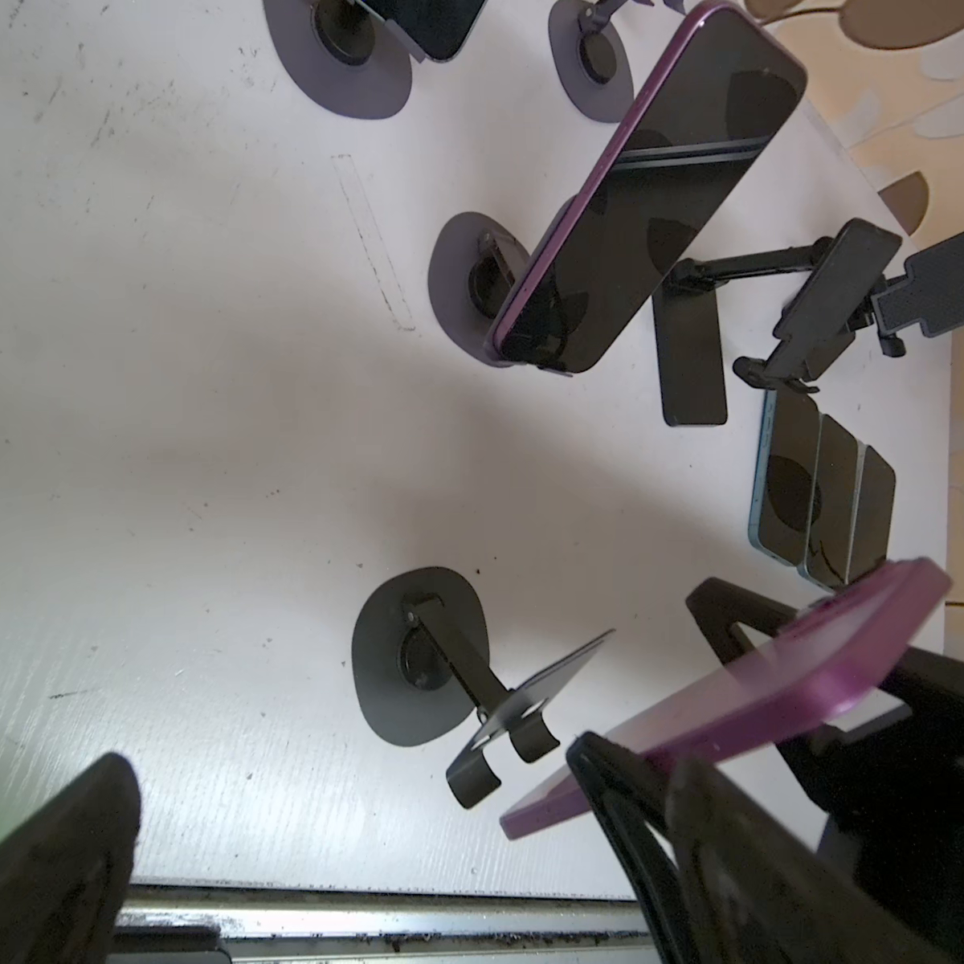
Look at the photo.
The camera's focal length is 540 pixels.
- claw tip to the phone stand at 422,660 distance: 18 centimeters
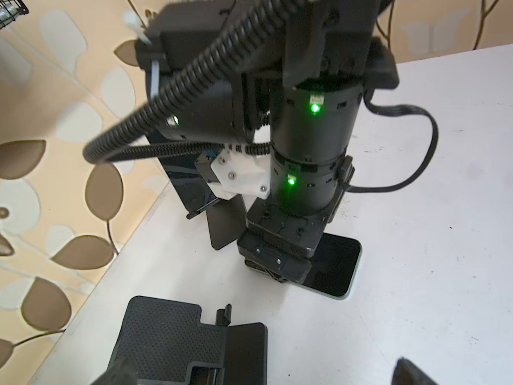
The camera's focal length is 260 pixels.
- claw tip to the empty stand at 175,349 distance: 17 centimeters
